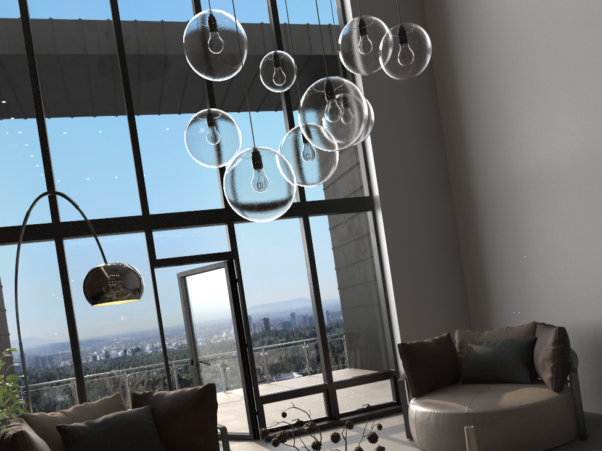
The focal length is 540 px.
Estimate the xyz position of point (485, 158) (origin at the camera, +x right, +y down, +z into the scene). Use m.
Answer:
(1.97, -0.70, 5.99)

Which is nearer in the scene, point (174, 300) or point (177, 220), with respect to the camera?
point (177, 220)

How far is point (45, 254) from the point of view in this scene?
533 centimetres

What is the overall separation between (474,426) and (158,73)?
4.71m

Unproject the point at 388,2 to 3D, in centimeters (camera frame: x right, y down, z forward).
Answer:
(102, -255, 680)

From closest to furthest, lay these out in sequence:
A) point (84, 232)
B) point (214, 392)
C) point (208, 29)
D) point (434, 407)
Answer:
1. point (208, 29)
2. point (214, 392)
3. point (434, 407)
4. point (84, 232)

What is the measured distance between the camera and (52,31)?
5804mm

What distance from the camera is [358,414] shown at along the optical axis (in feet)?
19.0

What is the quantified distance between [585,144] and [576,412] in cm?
225

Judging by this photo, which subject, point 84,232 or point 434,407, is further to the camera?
point 84,232

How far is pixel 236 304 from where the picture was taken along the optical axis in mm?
5791

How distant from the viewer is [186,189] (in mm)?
5890

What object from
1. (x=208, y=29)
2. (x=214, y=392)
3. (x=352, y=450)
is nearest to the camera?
(x=208, y=29)

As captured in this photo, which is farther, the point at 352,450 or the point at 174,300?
the point at 174,300

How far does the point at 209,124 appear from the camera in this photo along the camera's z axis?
7.47 ft

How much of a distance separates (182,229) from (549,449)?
4.02m

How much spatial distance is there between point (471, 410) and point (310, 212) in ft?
9.70

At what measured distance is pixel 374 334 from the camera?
622 cm

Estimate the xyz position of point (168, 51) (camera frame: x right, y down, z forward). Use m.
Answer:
(-1.41, -1.83, 6.14)

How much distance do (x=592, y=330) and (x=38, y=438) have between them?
4.47 metres

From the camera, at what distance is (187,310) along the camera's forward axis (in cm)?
623

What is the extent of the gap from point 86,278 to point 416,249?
4.26 meters

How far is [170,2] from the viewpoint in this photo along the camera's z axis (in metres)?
6.26
